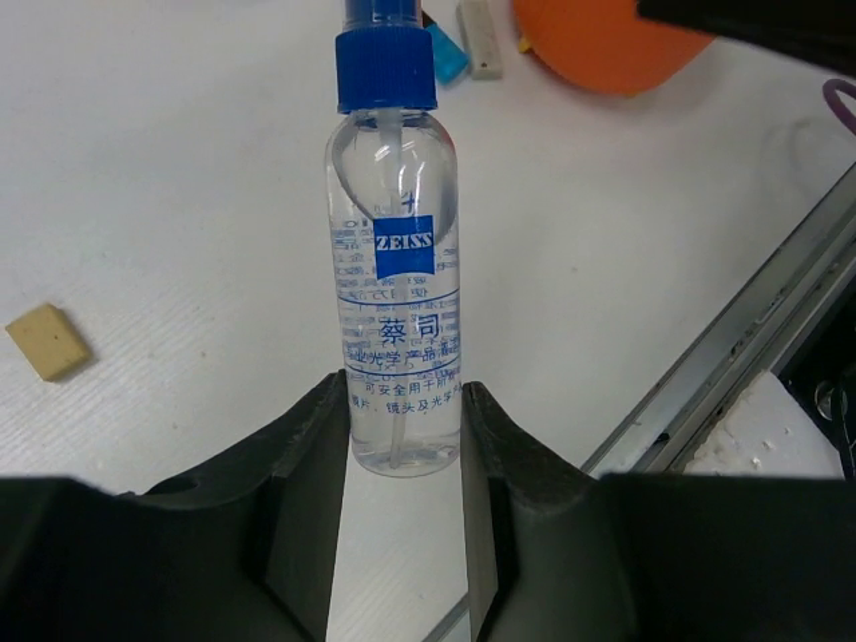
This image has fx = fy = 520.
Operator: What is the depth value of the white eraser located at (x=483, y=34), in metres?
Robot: Depth: 0.348 metres.
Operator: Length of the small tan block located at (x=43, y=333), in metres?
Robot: Looks like 0.034 metres.
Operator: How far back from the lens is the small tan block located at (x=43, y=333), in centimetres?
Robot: The camera is 25.0 centimetres from the small tan block located at (x=43, y=333).
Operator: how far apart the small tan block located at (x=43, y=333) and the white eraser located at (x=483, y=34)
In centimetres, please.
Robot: Looks like 31.7 centimetres.
